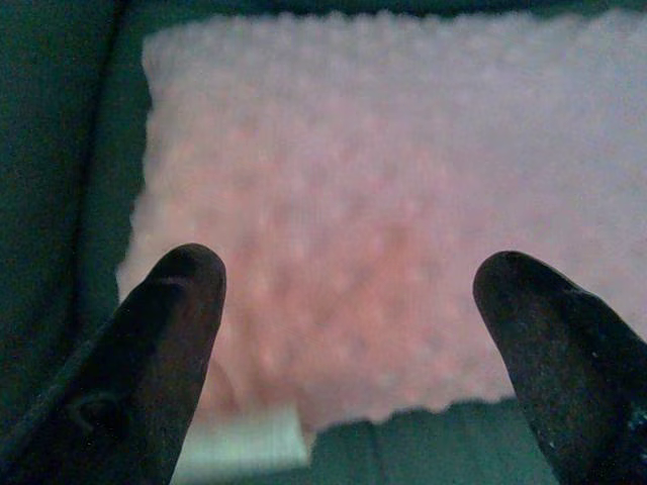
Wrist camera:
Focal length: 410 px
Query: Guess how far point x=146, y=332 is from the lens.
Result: The depth of point x=146, y=332 is 2.6 in.
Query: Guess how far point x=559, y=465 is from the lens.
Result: The depth of point x=559, y=465 is 2.8 in.
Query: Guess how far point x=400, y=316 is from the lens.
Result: The depth of point x=400, y=316 is 5.3 in.
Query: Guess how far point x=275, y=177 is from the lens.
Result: The depth of point x=275, y=177 is 5.8 in.
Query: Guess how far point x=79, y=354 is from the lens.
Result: The depth of point x=79, y=354 is 2.5 in.
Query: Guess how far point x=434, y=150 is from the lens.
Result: The depth of point x=434, y=150 is 5.9 in.
